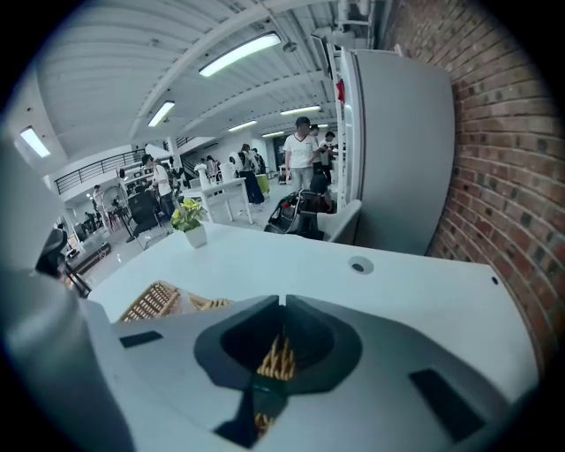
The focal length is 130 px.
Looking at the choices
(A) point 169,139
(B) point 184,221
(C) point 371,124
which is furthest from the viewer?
(A) point 169,139

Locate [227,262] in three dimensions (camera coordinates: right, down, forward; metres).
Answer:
(-0.147, 0.093, 0.334)

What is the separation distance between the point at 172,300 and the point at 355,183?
0.747m

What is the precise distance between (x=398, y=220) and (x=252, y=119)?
5619mm

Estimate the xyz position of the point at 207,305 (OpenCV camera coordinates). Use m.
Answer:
(-0.089, 0.092, 0.132)

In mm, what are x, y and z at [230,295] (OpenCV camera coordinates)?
(-105, 137, 244)

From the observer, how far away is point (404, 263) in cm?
25.2

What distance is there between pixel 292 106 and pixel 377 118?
4.734m

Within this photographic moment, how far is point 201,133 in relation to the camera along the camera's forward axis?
406.6 cm

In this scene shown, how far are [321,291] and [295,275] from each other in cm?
6.6

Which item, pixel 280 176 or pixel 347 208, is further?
pixel 280 176

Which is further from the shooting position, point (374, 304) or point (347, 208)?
point (347, 208)

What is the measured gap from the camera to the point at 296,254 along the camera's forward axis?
0.338 meters

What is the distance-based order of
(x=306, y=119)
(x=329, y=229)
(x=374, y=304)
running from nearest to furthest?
(x=374, y=304), (x=329, y=229), (x=306, y=119)

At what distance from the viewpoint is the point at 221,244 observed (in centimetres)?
41.2

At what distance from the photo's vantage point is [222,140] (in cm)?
453.7

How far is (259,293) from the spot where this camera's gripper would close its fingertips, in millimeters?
162

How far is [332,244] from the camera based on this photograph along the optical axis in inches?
14.15

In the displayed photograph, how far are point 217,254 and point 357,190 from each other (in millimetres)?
673

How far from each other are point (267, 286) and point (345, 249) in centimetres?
21.8

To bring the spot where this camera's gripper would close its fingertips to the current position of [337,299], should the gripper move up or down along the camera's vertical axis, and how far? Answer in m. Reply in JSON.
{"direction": "down", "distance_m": 0.076}

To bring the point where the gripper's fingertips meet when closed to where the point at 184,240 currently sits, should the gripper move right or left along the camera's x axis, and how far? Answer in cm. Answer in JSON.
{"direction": "left", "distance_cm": 38.7}

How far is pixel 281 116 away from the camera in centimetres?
393.5

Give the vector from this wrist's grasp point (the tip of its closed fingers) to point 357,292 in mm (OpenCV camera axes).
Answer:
(149, 69, 111)

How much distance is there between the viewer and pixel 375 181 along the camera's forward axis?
55.0cm

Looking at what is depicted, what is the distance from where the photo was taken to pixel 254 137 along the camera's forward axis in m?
4.398
